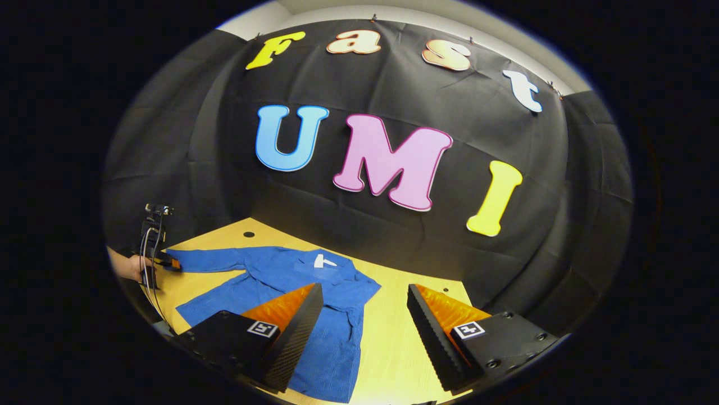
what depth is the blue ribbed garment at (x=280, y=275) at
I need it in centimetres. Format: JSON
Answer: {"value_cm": 48.0}
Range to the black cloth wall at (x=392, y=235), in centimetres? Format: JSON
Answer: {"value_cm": 66.5}
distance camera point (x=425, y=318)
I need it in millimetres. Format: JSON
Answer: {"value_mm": 86}
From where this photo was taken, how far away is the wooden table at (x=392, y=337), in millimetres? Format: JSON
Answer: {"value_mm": 345}
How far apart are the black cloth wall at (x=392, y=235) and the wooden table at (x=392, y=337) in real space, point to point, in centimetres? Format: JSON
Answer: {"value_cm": 41.6}
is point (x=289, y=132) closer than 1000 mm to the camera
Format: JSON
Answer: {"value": true}
